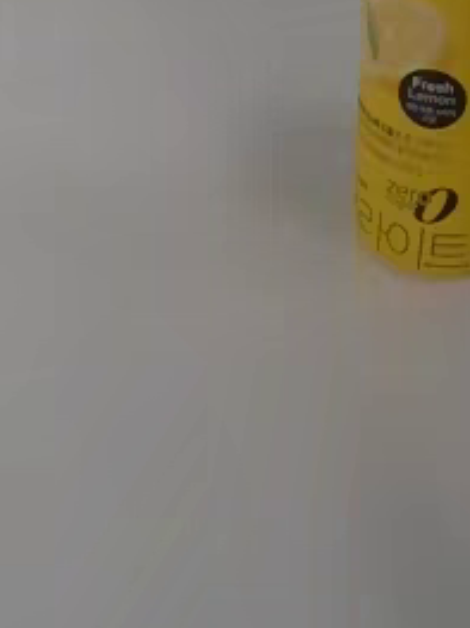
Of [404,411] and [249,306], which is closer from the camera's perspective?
[404,411]

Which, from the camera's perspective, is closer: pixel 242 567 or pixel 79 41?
pixel 242 567

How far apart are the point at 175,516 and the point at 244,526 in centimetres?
2.0

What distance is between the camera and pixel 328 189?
382 mm

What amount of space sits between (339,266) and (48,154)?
0.149m

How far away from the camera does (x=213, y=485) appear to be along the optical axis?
28.4cm

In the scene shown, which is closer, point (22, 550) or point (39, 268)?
point (22, 550)

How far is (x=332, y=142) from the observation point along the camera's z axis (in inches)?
16.01

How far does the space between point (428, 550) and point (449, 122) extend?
12.6 centimetres

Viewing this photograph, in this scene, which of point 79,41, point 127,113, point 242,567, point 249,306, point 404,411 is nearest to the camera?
point 242,567

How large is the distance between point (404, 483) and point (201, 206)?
14.9 centimetres

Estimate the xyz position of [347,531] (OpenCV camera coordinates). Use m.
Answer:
(0.031, 0.059, 0.271)

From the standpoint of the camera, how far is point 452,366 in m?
0.311

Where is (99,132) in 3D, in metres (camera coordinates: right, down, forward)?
(-0.063, -0.084, 0.424)

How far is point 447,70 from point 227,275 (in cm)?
11.3

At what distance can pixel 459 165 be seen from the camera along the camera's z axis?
0.996ft

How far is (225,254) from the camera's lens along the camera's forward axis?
35.8 cm

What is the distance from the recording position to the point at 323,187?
1.259ft

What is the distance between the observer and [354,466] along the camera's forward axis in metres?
0.285

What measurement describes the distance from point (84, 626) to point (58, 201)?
19.0 centimetres

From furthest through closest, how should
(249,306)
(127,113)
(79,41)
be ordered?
(79,41), (127,113), (249,306)

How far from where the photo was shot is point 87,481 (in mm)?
287

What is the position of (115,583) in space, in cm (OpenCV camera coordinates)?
(-3.3, 7.3, 26.3)
